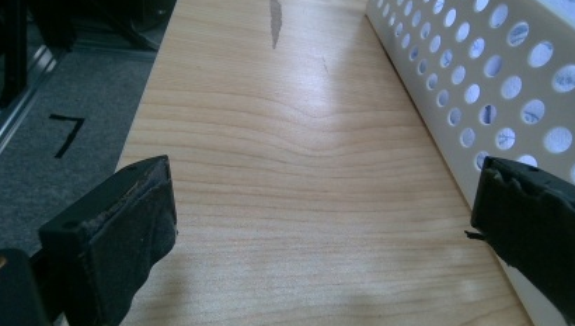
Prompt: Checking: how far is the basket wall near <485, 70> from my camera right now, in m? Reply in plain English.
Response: The basket wall near <485, 70> is at a depth of 0.135 m.

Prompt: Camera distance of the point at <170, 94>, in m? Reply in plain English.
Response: The range from the camera to the point at <170, 94> is 0.158 m.

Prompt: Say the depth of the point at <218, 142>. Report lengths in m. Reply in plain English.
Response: Relative to the camera, the point at <218, 142> sits at a depth of 0.145 m.

